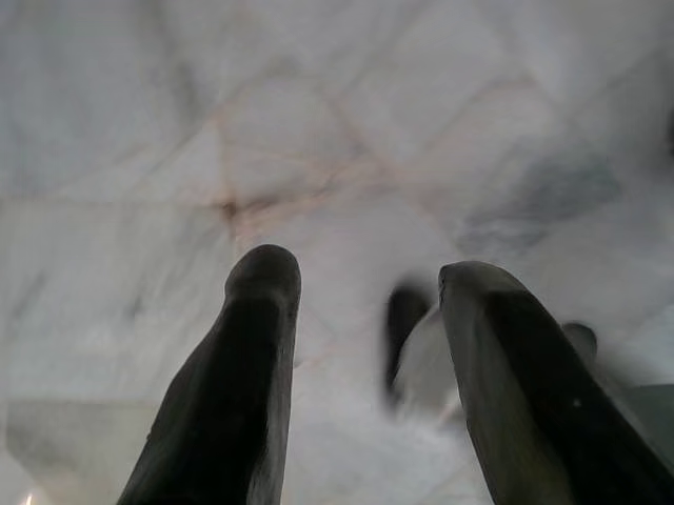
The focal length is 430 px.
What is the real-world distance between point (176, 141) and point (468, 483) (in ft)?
2.194

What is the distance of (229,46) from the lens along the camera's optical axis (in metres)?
0.613

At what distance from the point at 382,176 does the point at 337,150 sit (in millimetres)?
75

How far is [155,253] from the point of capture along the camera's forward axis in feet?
2.131

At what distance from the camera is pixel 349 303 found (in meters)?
0.649

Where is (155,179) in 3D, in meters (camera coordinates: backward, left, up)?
(-0.634, 0.276, 0.107)

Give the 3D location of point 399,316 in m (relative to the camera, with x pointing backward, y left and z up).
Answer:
(-0.636, -0.083, -0.094)

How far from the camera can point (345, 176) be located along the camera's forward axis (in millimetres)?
629

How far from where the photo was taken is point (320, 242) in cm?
64.0

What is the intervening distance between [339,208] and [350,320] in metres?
0.167

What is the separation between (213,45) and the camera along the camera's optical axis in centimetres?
61.5

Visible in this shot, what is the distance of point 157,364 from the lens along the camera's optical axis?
662mm

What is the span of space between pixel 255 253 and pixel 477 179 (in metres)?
0.570

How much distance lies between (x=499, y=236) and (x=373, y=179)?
20.0 cm

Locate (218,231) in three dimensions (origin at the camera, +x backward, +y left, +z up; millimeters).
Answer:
(-644, 185, 30)

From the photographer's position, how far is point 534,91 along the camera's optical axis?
61.4 centimetres

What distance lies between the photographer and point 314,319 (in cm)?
65.1

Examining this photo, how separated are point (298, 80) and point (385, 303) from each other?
0.346m
